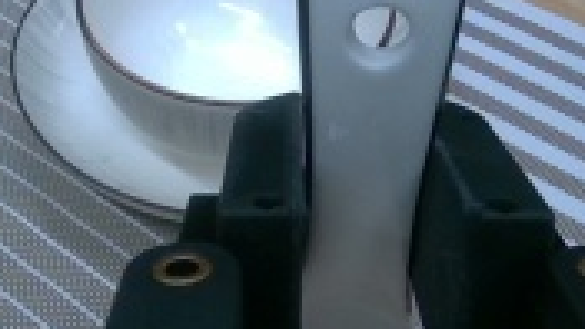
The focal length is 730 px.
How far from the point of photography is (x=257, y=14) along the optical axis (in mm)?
305

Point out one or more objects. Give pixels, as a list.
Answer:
- white spoon (383,8)

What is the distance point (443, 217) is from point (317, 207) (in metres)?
0.017

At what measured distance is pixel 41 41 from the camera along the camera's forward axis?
30.6 centimetres

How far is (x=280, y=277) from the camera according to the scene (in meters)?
0.078

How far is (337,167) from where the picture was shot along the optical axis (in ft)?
0.299

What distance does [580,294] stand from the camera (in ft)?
0.226

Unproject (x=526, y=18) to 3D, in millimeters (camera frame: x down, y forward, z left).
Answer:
(-79, 386, -126)

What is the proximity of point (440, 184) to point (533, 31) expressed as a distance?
1.053 ft

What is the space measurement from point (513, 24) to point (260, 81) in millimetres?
158

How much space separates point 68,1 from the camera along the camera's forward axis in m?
0.324

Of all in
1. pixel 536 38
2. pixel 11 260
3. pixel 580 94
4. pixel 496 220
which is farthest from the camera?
pixel 536 38

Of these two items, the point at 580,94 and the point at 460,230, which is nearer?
the point at 460,230

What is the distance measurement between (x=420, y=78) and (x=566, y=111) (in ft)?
0.921

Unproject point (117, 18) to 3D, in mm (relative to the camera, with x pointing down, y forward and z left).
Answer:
(-56, 274, 67)

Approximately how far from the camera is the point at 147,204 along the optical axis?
0.839 ft

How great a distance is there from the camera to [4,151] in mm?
297

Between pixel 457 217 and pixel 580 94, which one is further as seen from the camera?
pixel 580 94
